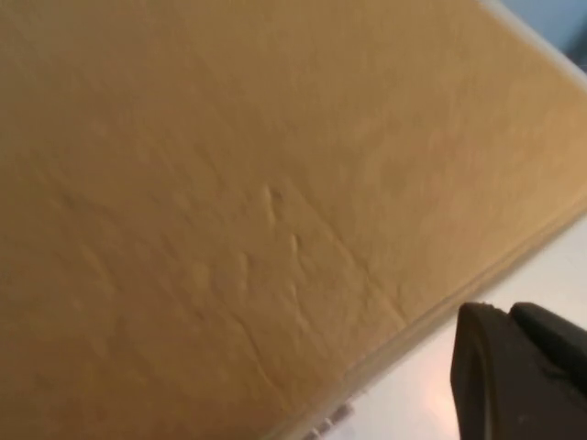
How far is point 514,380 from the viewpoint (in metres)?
0.09

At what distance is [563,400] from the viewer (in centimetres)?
8.1

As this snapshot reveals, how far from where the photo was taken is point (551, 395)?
0.08 metres

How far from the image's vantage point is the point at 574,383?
3.45 inches

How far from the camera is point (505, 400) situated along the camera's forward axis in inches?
3.17

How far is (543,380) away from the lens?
8.6cm

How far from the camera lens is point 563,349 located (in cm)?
9.5
